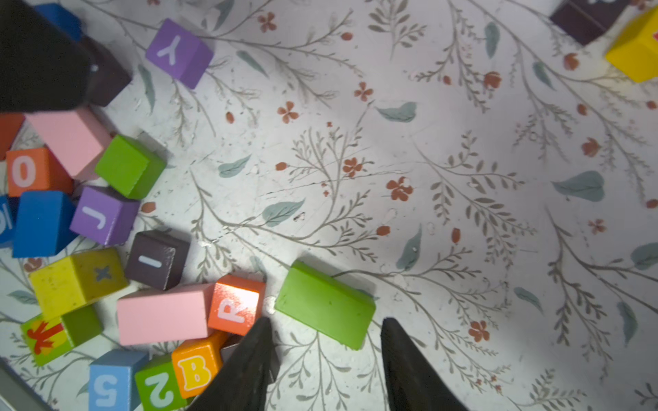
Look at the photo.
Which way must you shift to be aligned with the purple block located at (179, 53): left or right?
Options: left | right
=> left
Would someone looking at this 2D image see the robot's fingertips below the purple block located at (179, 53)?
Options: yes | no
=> yes
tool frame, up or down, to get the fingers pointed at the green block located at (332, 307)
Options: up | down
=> down
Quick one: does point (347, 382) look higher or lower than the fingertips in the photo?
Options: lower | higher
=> lower
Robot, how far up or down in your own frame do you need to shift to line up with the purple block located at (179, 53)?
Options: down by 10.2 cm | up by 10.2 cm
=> up by 10.2 cm
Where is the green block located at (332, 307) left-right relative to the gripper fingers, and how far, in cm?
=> Right by 0.3 cm.
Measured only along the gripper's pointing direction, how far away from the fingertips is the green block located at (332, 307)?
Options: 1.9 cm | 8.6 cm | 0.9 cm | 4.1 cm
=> 4.1 cm
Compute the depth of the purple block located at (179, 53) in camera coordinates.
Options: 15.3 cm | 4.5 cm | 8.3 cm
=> 15.3 cm
